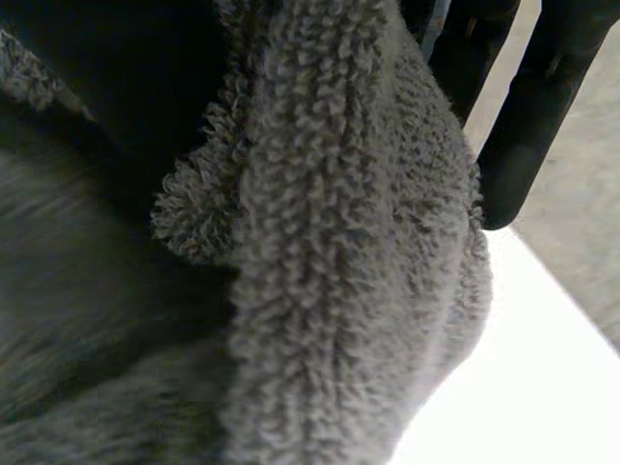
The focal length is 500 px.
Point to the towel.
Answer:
(316, 231)

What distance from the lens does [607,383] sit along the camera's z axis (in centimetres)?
42.1

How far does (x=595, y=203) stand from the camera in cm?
62.1

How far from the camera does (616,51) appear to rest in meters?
0.636

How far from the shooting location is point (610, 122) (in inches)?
24.64

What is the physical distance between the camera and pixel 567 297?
0.598 m

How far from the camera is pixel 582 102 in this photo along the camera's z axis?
655mm

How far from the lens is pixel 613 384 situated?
1.408 ft
